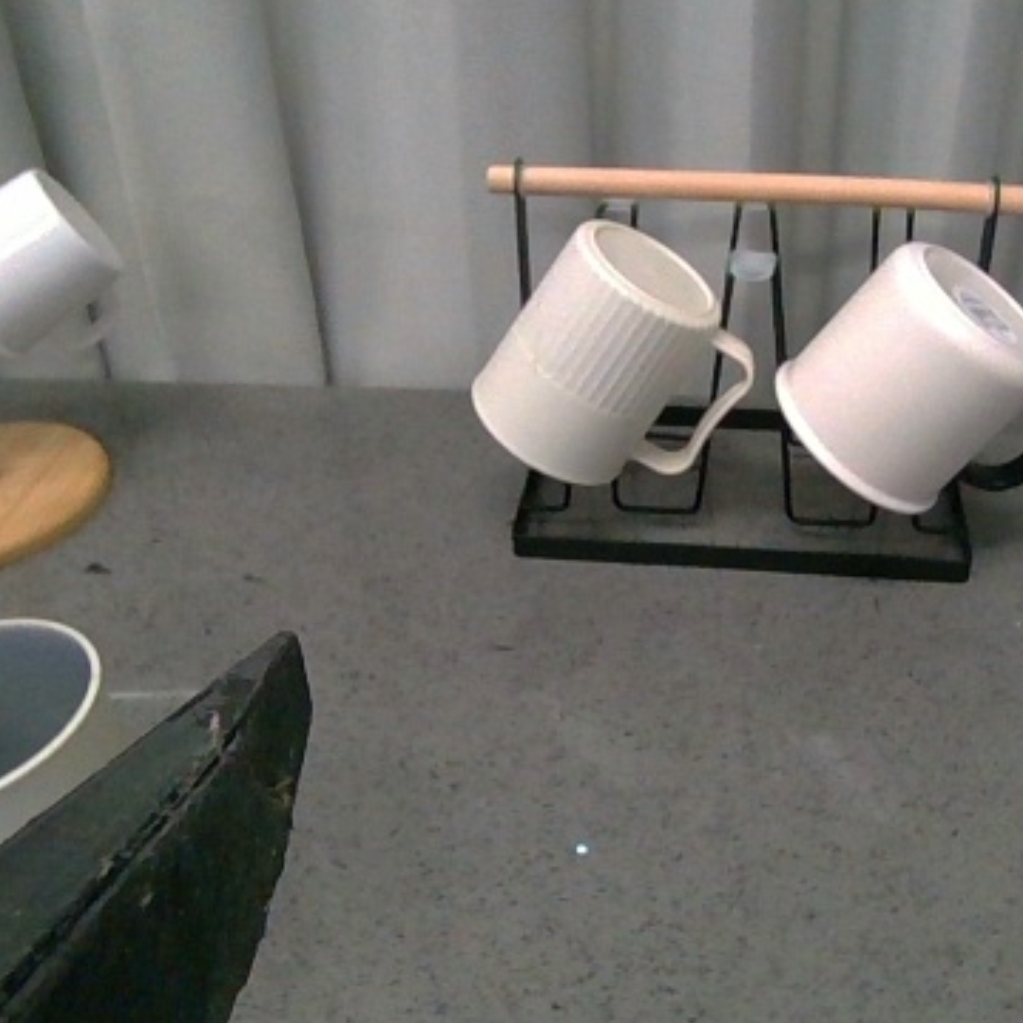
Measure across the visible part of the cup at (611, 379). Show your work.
Real size ~ 11.5 cm
Endpoints: (544, 474), (691, 268)
Size in pixels = sqrt((691 - 544)**2 + (474 - 268)**2) = 253 px
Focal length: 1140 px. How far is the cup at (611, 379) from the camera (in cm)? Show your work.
Depth = focal length * real size / size in pixels = 1140 * 11.5 / 253 = 51.8 cm
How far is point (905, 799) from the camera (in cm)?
43.3
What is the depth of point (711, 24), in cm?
59.3
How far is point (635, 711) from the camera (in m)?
0.47
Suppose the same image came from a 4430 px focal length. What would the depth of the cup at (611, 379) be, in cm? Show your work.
Depth = focal length * real size / size in pixels = 4430 * 11.5 / 253 = 201.4 cm
